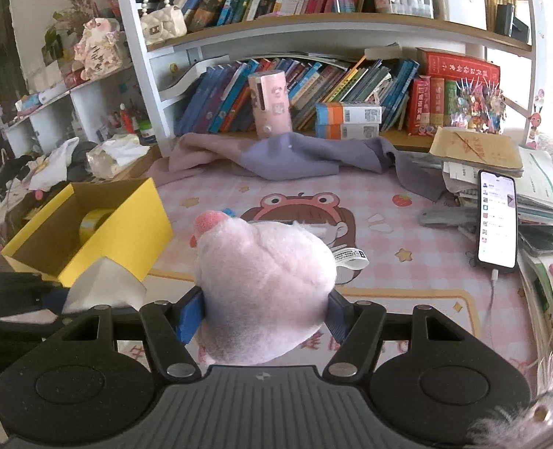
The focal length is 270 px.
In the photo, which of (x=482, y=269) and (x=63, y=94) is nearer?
(x=482, y=269)

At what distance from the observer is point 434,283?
31.1 cm

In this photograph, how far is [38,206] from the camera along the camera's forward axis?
62.4 centimetres

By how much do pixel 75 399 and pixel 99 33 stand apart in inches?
32.09

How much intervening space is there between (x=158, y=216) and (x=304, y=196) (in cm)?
25.7

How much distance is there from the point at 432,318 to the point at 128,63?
815mm

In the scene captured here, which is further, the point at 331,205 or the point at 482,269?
the point at 331,205

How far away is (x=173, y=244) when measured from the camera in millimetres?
433

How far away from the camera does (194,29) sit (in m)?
0.521

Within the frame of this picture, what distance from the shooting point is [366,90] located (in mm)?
552

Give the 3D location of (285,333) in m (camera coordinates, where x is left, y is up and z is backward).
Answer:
(-0.004, -0.046, -0.110)

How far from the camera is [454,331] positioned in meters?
0.066

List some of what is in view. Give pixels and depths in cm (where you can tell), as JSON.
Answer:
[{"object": "pink plush toy", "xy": [263, 285], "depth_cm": 10.9}, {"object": "yellow box", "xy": [87, 234]}]

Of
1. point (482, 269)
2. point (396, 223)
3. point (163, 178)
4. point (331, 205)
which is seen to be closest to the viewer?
point (482, 269)

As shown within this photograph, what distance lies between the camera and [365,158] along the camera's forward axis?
1.695 ft

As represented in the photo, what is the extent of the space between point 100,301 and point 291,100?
0.598 metres

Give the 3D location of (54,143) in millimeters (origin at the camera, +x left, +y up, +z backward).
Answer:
(1039, 387, -939)

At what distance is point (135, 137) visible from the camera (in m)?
0.598
